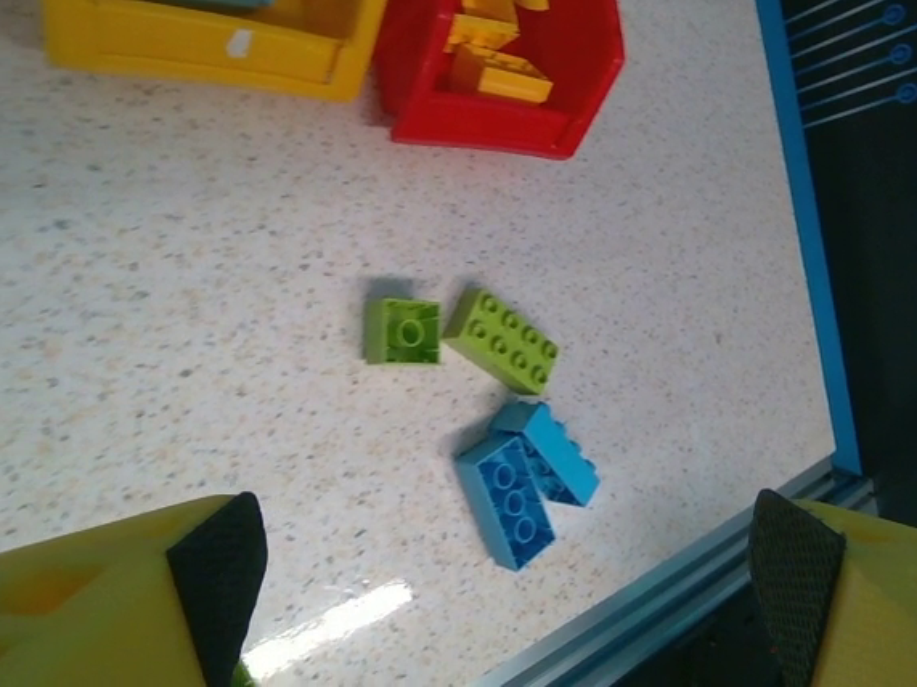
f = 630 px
### Which is it in the photo: is the blue brick near (493, 471) to the left or to the right of the yellow bin near (304, 45)?
A: left
B: right
B

### On screen, must the blue brick near (493, 471) move down or up to reach the yellow bin near (304, 45)?
A: up
B: down
A

